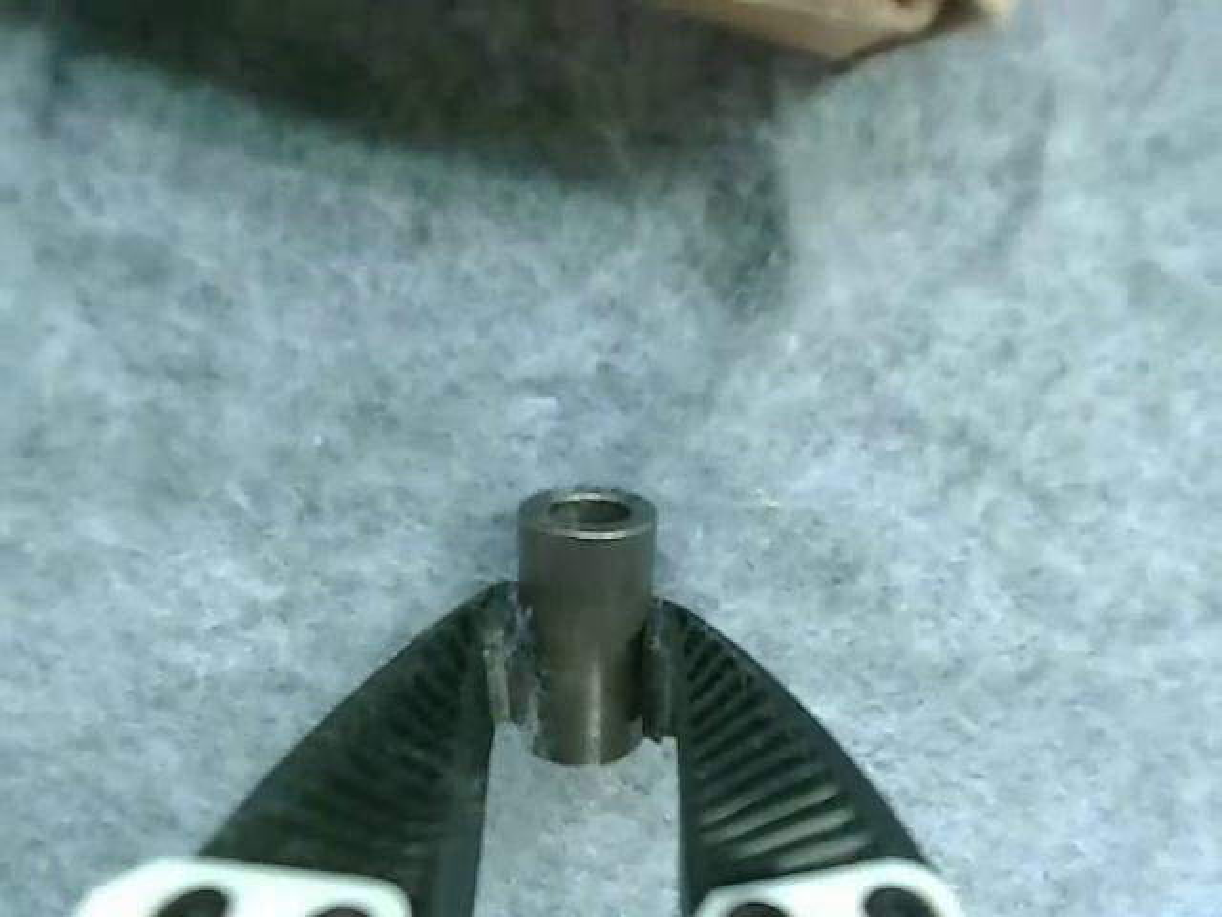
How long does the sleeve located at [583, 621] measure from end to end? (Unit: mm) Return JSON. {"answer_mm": 37}
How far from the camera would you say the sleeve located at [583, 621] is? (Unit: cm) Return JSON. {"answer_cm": 11}
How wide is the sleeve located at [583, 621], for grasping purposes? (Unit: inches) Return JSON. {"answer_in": 1}
